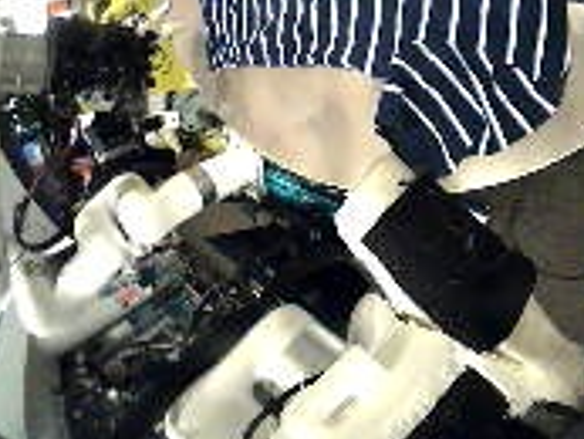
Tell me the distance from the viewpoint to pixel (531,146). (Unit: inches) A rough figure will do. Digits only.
7

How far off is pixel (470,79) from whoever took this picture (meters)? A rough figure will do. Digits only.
0.18

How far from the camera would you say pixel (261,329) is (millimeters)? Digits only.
256

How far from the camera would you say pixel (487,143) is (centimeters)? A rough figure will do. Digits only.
20

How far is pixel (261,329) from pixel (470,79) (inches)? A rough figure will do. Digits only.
12

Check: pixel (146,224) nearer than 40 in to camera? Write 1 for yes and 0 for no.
1

